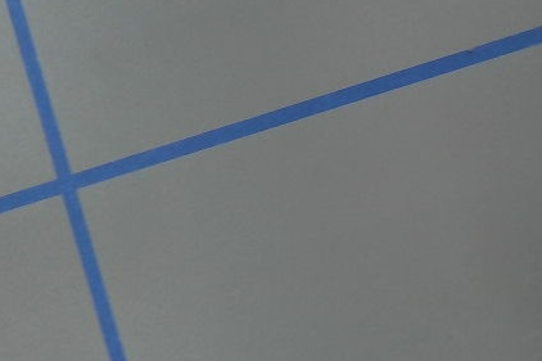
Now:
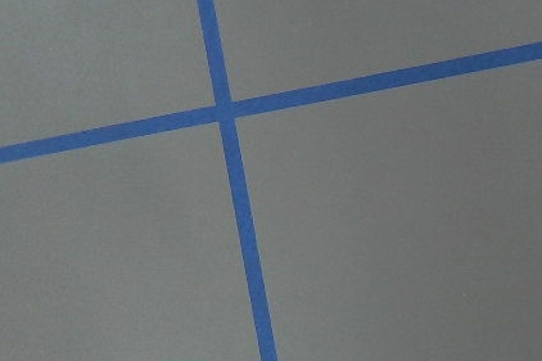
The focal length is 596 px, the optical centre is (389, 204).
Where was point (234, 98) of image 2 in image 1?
[74, 170]
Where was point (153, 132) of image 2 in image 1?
[2, 211]
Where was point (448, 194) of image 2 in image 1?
[285, 239]
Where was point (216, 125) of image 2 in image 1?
[59, 197]
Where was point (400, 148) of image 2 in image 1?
[234, 200]
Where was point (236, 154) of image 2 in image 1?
[81, 223]
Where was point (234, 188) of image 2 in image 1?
[82, 255]
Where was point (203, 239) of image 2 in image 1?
[58, 308]
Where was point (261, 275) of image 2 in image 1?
[116, 336]
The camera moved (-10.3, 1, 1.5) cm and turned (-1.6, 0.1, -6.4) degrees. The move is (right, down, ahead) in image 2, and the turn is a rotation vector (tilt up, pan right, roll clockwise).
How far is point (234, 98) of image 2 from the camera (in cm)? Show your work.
Same point in image 1: (74, 170)
Lens distortion: small
Without the rotation = (74, 170) rotated by (1.6, -0.1, 6.4) degrees = (78, 118)
Parallax in x = 78 − 234 = -156 px
Pixels from centre = 78 − 389 = -311 px
Depth = (focal length × move right − pixels from centre × move ahead) ÷ parallax = (596 × (-10.3) − (-311) × 1.5) ÷ (-156) = (-6138.8 − (-466.5)) ÷ (-156) = -5672.3 ÷ (-156) = 36.4 cm
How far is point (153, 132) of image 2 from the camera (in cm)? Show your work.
Same point in image 1: (2, 211)
Lens distortion: small
Without the rotation = (2, 211) rotated by (1.6, -0.1, 6.4) degrees = (3, 151)
Parallax in x = 3 − 153 = -150 px
Pixels from centre = 3 − 389 = -386 px
Depth = (focal length × move right − pixels from centre × move ahead) ÷ parallax = (596 × (-10.3) − (-386) × 1.5) ÷ (-150) = (-6138.8 − (-579)) ÷ (-150) = -5559.8 ÷ (-150) = 37.1 cm
